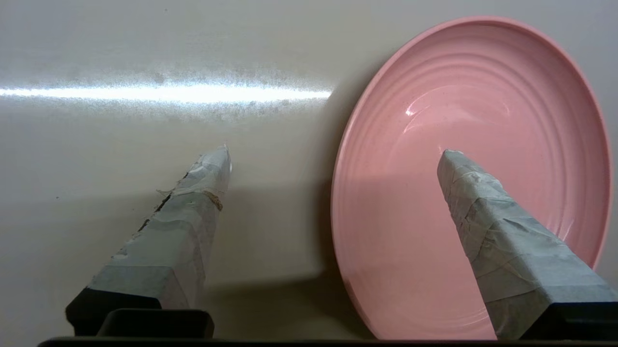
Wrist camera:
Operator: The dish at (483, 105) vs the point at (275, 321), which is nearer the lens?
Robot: the point at (275, 321)
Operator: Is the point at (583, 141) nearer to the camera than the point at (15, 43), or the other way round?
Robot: the point at (15, 43)
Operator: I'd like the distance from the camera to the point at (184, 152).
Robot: 15 centimetres
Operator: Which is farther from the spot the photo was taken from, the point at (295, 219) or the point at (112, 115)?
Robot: the point at (295, 219)
